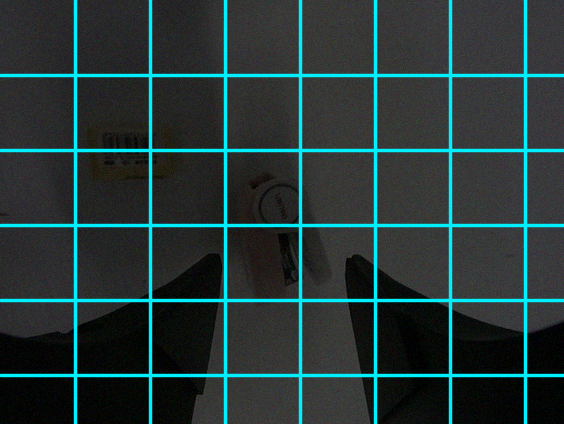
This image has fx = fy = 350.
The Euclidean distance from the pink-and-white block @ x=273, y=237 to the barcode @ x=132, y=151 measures 72 millimetres.
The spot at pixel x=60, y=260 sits 157 millimetres from the camera.
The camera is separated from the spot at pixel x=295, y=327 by 205 millimetres.
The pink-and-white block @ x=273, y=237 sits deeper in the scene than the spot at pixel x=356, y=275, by 33 millimetres.
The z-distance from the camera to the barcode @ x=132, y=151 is 145 millimetres.
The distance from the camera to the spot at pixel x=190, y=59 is 154 millimetres.
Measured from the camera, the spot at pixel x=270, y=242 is 162 millimetres away.
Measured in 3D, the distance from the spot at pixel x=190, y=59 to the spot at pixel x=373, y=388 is 150 millimetres.
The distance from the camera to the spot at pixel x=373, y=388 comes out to 108 millimetres.
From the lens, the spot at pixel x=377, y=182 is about 198 millimetres away.
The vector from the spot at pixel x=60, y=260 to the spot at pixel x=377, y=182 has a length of 166 millimetres.
